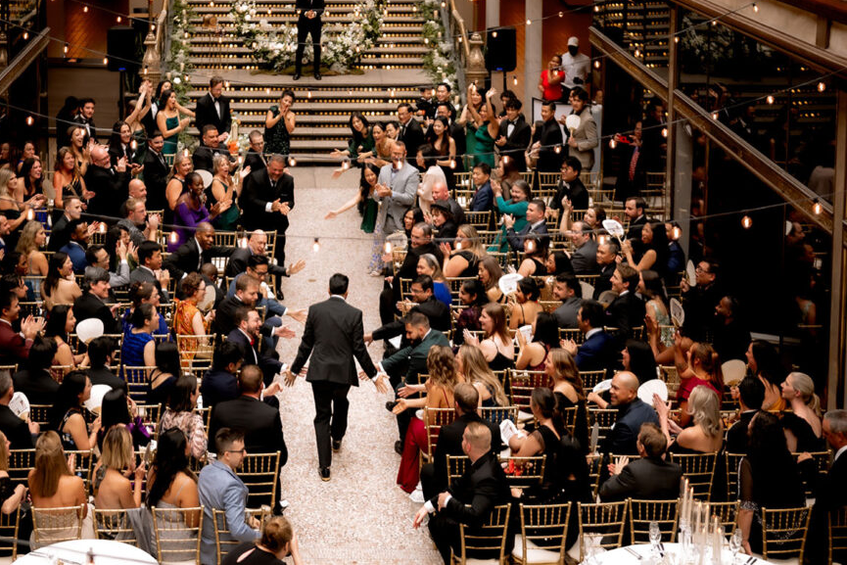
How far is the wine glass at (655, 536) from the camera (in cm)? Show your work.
Edge pixels: (653, 521), (658, 554)
Physical size ≈ 19.1 cm
Size in the image = √((658 − 653)² + (554 − 521)²) = 33 px
Focal length ≈ 1360 px
Distance from the camera = focal length × physical size / size in the image = 1360 × 19.1 / 33 = 787.2 cm
